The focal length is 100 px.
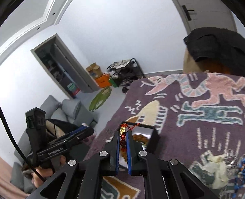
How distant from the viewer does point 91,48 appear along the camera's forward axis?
2.009 meters

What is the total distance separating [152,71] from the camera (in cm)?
180.4

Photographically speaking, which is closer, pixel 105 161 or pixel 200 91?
pixel 105 161

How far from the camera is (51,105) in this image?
1646mm

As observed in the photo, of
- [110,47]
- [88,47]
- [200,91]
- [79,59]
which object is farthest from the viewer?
[79,59]

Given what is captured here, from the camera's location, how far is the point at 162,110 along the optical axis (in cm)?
31.5

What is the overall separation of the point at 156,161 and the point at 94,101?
7.978ft

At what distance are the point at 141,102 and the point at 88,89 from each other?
2789 mm

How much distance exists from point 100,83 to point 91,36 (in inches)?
50.35

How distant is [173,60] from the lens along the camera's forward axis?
1.424 meters

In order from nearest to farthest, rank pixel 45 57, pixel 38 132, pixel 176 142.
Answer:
1. pixel 38 132
2. pixel 176 142
3. pixel 45 57

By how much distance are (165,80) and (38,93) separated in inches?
89.61

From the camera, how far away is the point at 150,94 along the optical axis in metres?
0.403

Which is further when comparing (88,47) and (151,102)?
(88,47)

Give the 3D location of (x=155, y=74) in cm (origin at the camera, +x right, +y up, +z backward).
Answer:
(62.4, 48.0, -181.9)

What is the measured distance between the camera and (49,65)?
9.247 feet

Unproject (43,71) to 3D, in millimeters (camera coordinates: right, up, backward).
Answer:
(-1706, 653, -1671)

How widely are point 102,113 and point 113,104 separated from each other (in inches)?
10.74

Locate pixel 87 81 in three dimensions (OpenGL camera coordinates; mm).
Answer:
(-968, 524, -2718)

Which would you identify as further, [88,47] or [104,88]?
[104,88]

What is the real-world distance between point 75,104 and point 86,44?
1.451 m

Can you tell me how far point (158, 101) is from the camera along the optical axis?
35.5cm

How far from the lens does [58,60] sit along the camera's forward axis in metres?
2.454
